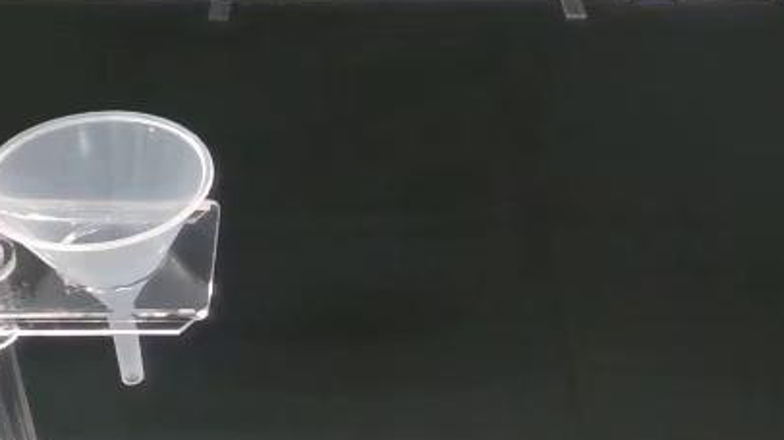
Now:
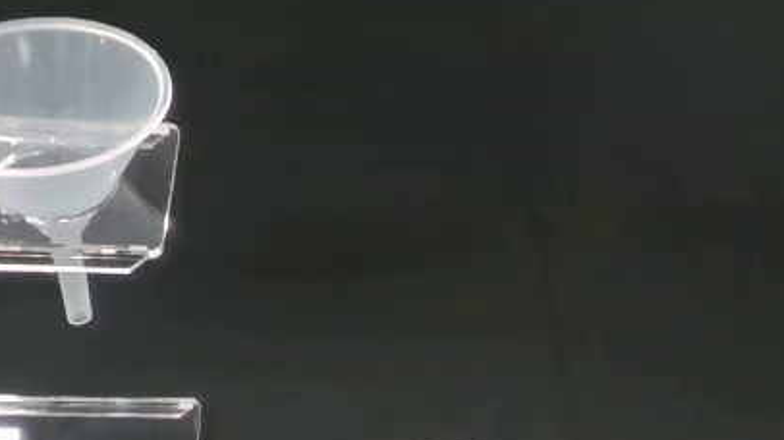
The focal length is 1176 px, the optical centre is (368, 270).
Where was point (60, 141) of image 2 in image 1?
[115, 220]
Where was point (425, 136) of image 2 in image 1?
[444, 204]
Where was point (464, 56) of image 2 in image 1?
[478, 129]
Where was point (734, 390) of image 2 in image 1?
[743, 432]
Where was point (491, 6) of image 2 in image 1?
[502, 82]
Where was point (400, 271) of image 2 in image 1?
[424, 330]
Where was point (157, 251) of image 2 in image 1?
[203, 313]
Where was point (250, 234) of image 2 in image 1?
[283, 301]
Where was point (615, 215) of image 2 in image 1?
[624, 272]
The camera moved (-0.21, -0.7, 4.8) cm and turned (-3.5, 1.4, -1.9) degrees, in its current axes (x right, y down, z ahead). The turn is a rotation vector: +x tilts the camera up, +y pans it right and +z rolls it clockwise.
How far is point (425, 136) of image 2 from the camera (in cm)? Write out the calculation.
Same point in image 1: (444, 204)
Lens distortion: small
Without the rotation = (444, 204) rotated by (3.5, -1.4, 1.9) degrees = (419, 134)
Parallax in x = 419 − 425 = -6 px, too small to triangulate
Depth ≈ 76.6 cm
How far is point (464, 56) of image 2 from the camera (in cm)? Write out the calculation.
Same point in image 1: (478, 129)
Lens distortion: small
Without the rotation = (478, 129) rotated by (3.5, -1.4, 1.9) degrees = (456, 59)
Parallax in x = 456 − 464 = -8 px, too small to triangulate
Depth ≈ 83.5 cm
